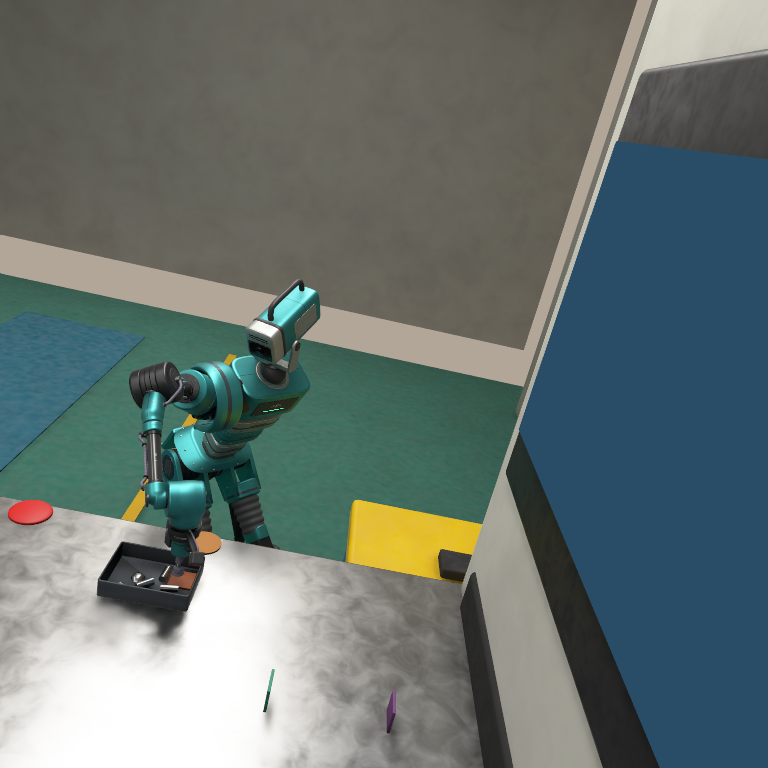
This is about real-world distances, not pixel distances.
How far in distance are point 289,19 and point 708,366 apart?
585.4 centimetres

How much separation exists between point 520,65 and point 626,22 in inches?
36.28

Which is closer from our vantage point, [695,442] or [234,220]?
[695,442]

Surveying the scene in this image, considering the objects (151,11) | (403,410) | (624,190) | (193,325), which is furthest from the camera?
(151,11)

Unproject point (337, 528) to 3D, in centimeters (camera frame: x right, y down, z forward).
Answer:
(-22.1, 68.8, 317.3)

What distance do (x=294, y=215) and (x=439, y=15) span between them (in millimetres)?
2086

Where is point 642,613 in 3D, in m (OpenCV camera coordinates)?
(0.286, 0.254, 0.738)

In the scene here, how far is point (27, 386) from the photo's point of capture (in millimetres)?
3726

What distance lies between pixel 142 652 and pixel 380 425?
3.144m

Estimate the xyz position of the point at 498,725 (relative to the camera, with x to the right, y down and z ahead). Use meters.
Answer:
(0.194, 0.579, 1.131)

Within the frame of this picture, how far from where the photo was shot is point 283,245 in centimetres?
629.5

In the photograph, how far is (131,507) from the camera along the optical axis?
2.945 meters

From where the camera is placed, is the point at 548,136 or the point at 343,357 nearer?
the point at 343,357

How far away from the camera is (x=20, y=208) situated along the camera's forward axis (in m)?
6.177

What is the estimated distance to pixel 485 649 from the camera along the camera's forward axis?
1288 mm

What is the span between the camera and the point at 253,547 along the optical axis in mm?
1559

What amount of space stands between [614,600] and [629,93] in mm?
869

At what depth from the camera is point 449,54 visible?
568.1 centimetres

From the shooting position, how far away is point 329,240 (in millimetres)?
6276

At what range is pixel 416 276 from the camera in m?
6.402

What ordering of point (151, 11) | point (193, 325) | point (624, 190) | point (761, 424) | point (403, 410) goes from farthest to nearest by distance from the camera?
point (151, 11)
point (193, 325)
point (403, 410)
point (624, 190)
point (761, 424)

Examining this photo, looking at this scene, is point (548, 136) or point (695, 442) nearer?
point (695, 442)

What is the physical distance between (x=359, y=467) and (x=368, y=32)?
12.816 ft
